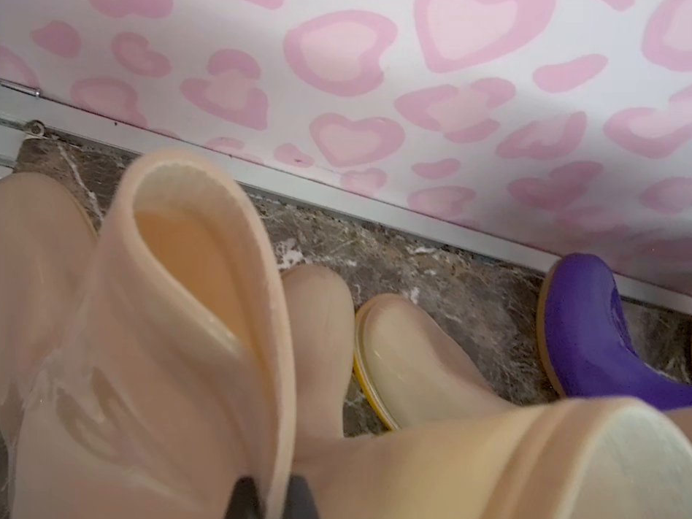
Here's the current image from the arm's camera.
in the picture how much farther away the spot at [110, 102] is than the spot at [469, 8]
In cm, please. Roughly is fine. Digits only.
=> 8
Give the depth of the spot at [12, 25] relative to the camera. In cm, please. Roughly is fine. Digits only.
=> 28
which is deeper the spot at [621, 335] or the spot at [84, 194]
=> spot at [621, 335]
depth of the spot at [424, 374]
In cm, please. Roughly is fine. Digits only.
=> 36
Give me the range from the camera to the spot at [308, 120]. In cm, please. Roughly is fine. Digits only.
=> 36
